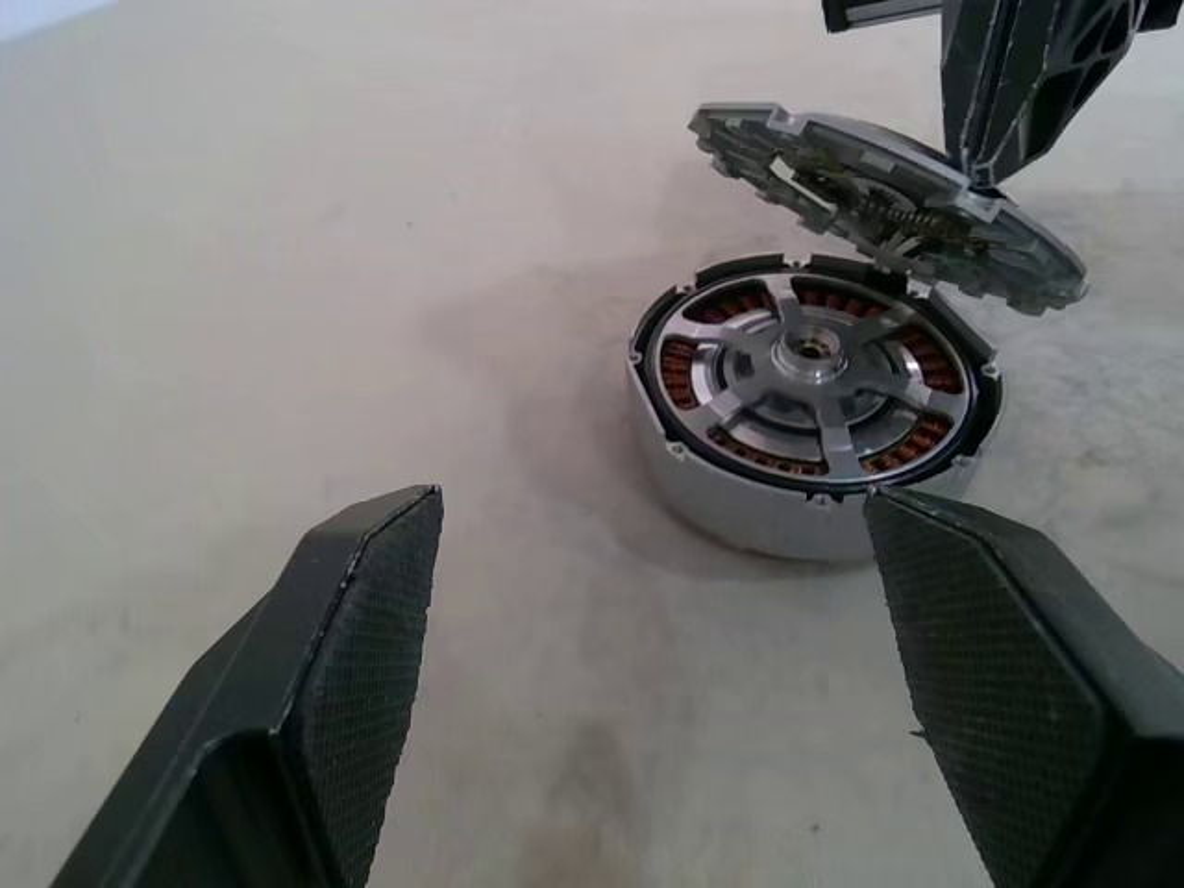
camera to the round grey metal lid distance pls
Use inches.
Estimated at 5.7 inches.

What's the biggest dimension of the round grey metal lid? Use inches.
I'd put the round grey metal lid at 3.4 inches.

